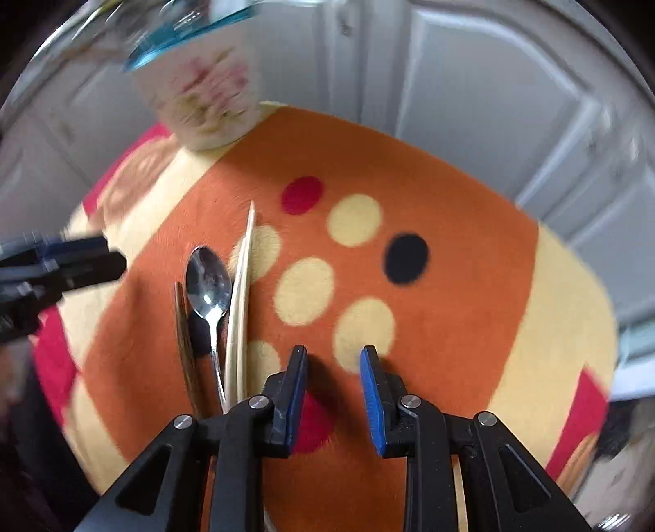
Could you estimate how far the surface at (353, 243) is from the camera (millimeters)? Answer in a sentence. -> Measured from the camera, the surface at (353, 243) is 147 mm away.
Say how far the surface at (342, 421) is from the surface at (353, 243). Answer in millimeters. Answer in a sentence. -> The Euclidean distance from the surface at (342, 421) to the surface at (353, 243) measures 99 mm.
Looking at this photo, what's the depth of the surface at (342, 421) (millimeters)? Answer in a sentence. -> From where the picture was taken, the surface at (342, 421) is about 115 mm away.
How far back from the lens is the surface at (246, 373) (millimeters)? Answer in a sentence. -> The distance from the camera to the surface at (246, 373) is 124 mm.
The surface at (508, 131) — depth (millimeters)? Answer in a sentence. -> Judging by eye, the surface at (508, 131) is 280 mm from the camera.
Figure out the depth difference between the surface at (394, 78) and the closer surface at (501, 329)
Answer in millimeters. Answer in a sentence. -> Along the optical axis, the surface at (394, 78) is offset behind the surface at (501, 329) by 196 mm.
